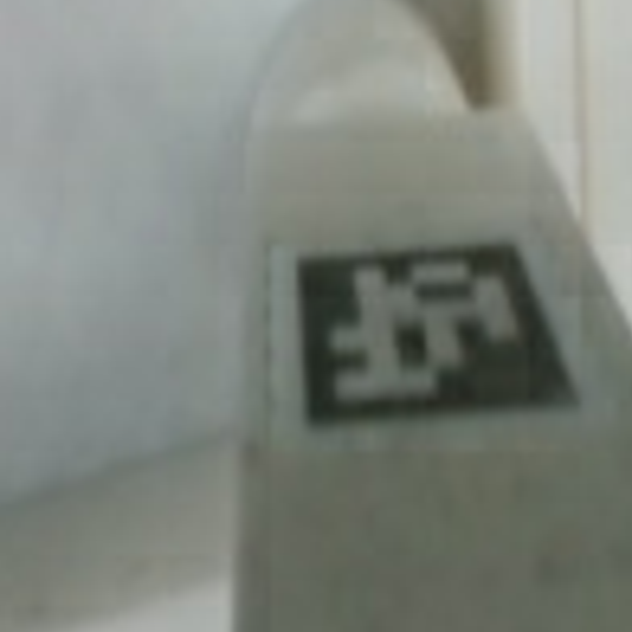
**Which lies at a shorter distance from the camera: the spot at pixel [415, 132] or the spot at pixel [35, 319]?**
spot at pixel [415, 132]

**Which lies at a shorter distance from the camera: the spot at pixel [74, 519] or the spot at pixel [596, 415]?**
spot at pixel [596, 415]

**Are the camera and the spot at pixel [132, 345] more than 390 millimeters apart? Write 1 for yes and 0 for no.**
0

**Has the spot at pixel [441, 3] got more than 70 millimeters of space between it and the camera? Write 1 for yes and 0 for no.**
1

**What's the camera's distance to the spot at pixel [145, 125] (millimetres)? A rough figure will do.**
149

